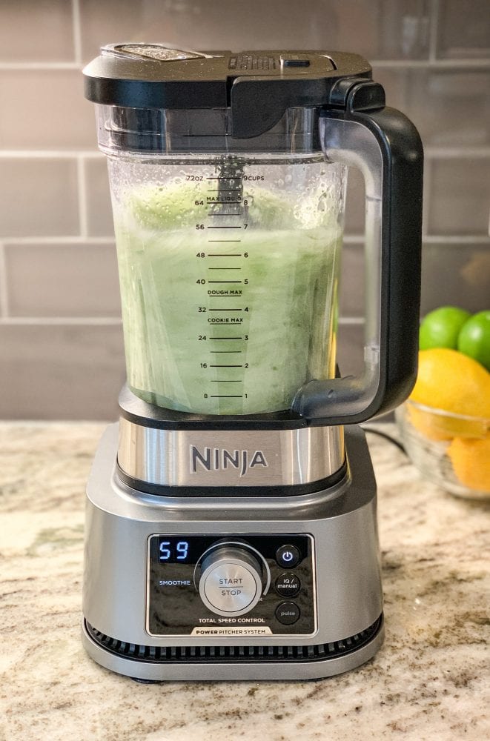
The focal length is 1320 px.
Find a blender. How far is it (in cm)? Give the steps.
Pixel: (247, 364)
Opposite edges: (230, 679), (261, 52)
Span in the image = √((261 − 230)² + (679 − 52)²) = 628 px
Physical span ≈ 42.2 cm
Distance from the camera = focal length × physical span ÷ span in the image = 1320 × 42.2 ÷ 628 = 88.7 cm
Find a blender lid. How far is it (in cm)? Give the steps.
Pixel: (219, 81)
Opposite edges: (85, 78), (370, 76)
Span in the image = √((370 − 85)² + (78 − 76)²) = 285 px
Physical span ≈ 17.5 cm
Distance from the camera = focal length × physical span ÷ span in the image = 1320 × 17.5 ÷ 285 = 81.1 cm
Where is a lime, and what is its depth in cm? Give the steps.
Pixel: (442, 327)
Opposite edges: (419, 345), (464, 310)
Span in the image = √((464 − 419)² + (345 − 310)²) = 57 px
Physical span ≈ 5.2 cm
Distance from the camera = focal length × physical span ÷ span in the image = 1320 × 5.2 ÷ 57 = 120.4 cm
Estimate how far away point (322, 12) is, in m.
1.167
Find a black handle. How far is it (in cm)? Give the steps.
Pixel: (394, 276)
Opposite edges: (364, 419), (399, 113)
Span in the image = √((399 − 364)² + (419 − 113)²) = 308 px
Physical span ≈ 19.1 cm
Distance from the camera = focal length × physical span ÷ span in the image = 1320 × 19.1 ÷ 308 = 81.9 cm
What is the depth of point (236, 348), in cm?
88.0
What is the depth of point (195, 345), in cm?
88.2
